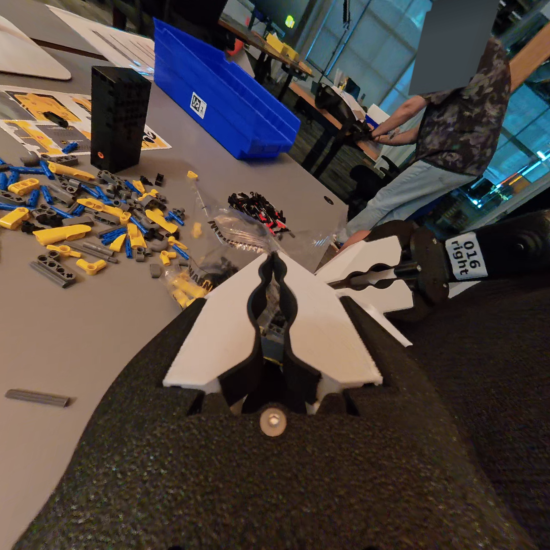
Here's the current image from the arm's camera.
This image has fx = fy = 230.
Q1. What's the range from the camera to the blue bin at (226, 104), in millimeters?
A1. 450 millimeters

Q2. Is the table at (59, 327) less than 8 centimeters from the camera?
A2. No

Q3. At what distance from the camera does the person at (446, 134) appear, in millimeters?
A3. 1316 millimeters

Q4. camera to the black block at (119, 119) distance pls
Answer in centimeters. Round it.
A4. 25 centimeters

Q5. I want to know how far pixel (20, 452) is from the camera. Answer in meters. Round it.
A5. 0.13 meters

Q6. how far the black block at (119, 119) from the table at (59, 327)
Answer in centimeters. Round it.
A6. 22 centimeters

